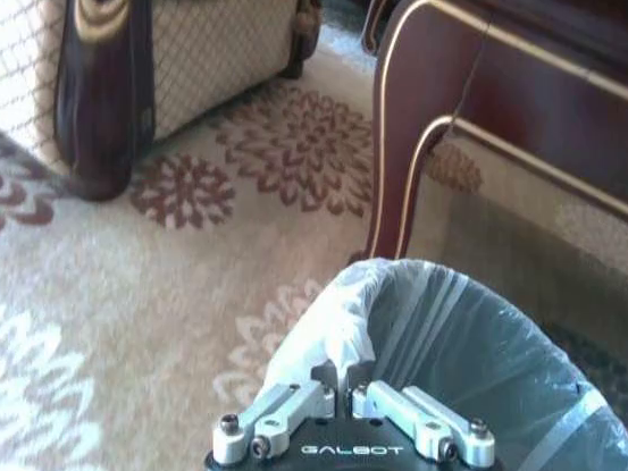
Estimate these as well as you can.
> Is pixel (5, 17) set back farther from the camera than the plastic bag at pixel (345, 318)?
yes
> Measure the straight-line distance from the plastic bag at pixel (345, 318) to pixel (5, 17). Measure in cm.
70.5 centimeters
> Estimate how far from the lens pixel (342, 345) is. Measure in cm.
21.7 centimeters
> Which one is less deep in the scene, pixel (483, 408) or pixel (318, 363)?
pixel (318, 363)
> How far apart, point to point, are pixel (545, 350) and pixel (483, 408), in cm?
5.7 centimeters
> Of pixel (545, 350) and pixel (583, 103), which is a longer way from the camera?
pixel (583, 103)
> What's the camera's distance to pixel (449, 10), in cm?
50.1 centimeters
